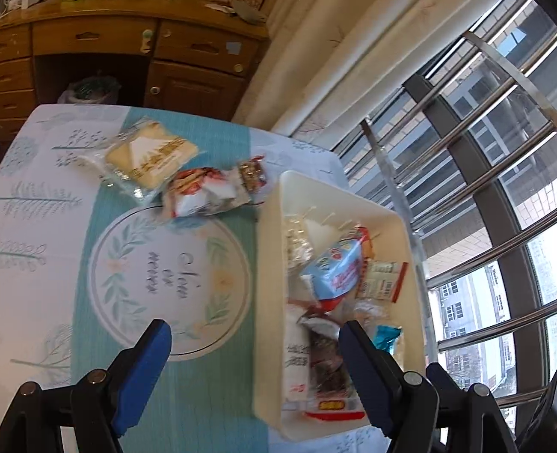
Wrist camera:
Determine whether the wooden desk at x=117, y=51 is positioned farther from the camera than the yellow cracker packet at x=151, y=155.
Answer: yes
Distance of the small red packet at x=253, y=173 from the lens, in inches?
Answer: Somewhere near 15.1in.
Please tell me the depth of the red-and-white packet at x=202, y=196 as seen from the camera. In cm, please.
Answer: The camera is 31.5cm from the red-and-white packet at x=202, y=196.
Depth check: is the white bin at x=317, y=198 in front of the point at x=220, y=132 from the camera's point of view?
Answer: yes
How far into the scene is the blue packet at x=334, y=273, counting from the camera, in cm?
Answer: Estimated at 33.4cm.
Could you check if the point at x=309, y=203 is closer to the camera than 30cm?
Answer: no
